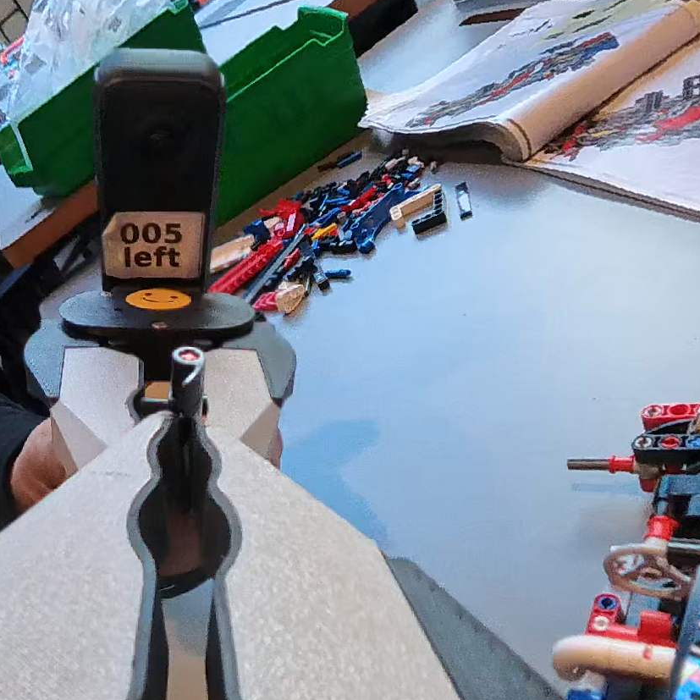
Please report the distance between the lens and the open instruction booklet at (694, 93). In mm, please. Number only.
=> 514
I'm checking: pixel (693, 57) further than 400 millimeters from the camera?
=> Yes.
Which has the larger distance to the camera, pixel (315, 559) or pixel (234, 407)?
=> pixel (234, 407)
Ranking pixel (429, 504) and pixel (532, 187) by distance from the camera, which comes out farther?
=> pixel (532, 187)
Estimate depth: pixel (613, 205). In mm, please. Number only.
=> 470
